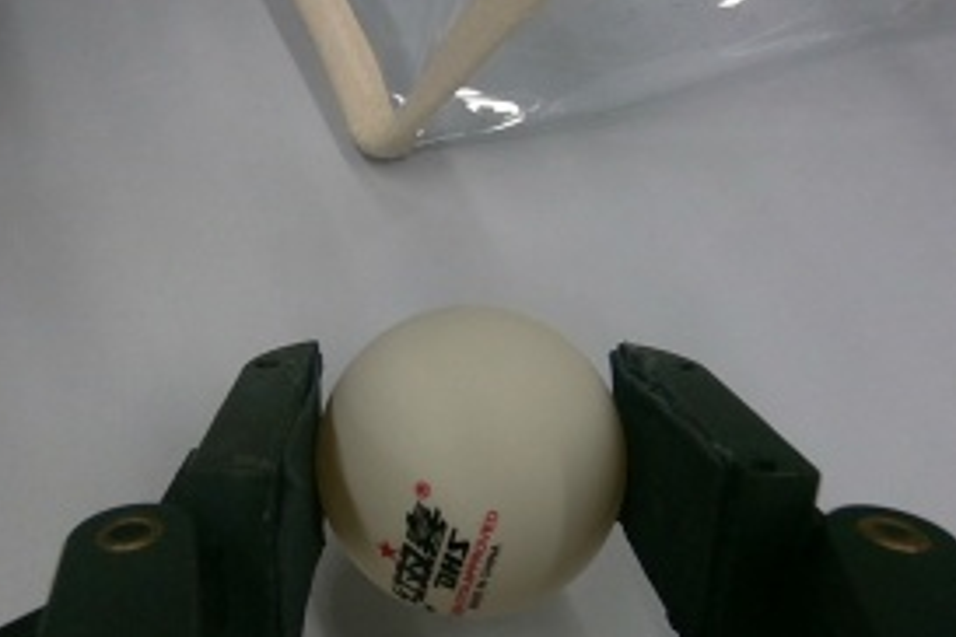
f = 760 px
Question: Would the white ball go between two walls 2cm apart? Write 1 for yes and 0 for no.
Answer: 0

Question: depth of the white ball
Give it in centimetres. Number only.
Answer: 6.9

